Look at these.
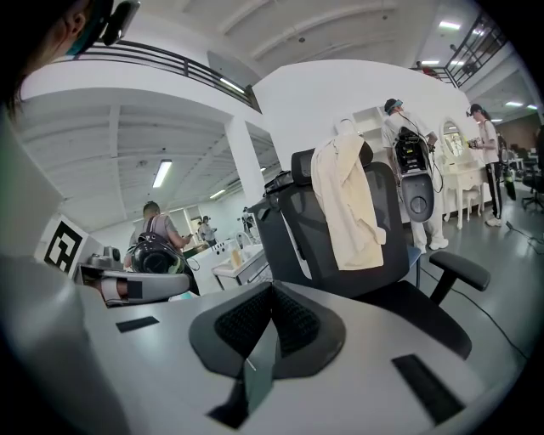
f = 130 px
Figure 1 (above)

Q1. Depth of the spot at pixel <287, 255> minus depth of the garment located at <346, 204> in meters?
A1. 0.69 m.

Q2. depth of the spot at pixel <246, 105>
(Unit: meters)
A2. 1.74 m.

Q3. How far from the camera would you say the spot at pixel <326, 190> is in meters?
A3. 0.45 m.

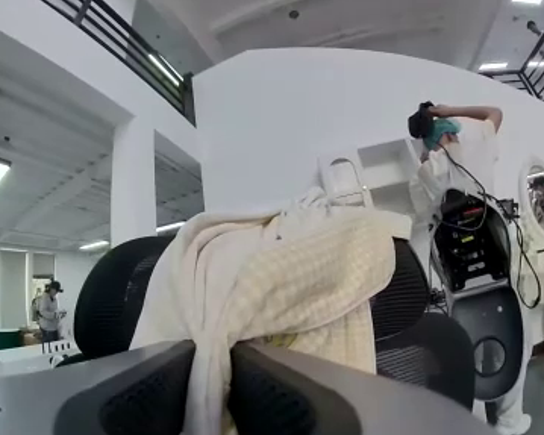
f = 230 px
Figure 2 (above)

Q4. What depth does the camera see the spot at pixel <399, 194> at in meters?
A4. 1.69 m.

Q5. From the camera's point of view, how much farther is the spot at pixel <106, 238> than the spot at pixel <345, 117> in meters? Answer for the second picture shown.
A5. 1.74 m.

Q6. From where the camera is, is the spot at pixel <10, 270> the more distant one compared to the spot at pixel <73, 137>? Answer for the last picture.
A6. Yes.

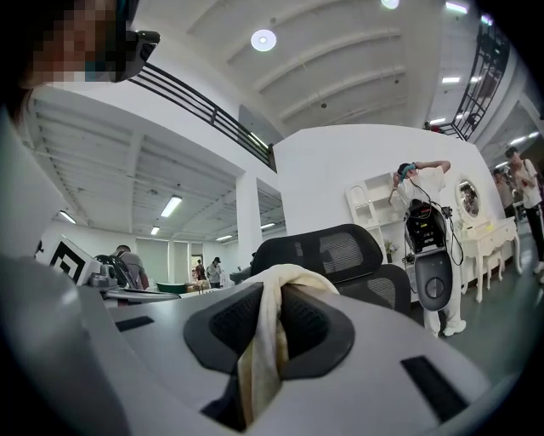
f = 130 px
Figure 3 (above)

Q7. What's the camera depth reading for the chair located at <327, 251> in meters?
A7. 0.35 m.

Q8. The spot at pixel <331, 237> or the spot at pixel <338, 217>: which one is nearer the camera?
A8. The spot at pixel <331, 237>.

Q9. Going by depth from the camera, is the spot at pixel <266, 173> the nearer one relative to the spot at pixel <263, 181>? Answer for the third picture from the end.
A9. No.

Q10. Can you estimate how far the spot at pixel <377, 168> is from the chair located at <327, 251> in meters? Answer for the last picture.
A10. 2.06 m.

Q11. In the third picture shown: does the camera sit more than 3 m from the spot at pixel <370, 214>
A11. No.

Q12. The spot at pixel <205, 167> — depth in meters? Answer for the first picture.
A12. 2.87 m.

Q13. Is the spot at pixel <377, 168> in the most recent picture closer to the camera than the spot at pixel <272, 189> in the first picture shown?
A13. No.

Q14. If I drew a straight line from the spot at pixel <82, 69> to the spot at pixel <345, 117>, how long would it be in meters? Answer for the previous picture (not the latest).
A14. 2.08 m.

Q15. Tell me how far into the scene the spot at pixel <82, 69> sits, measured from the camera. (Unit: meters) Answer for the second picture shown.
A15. 0.97 m.

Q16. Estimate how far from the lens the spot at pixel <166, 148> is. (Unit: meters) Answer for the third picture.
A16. 1.32 m.

